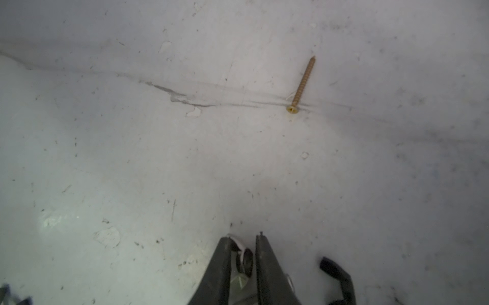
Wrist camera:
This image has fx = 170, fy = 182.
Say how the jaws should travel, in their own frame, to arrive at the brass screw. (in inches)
right by 1, up by 2, forward by 2

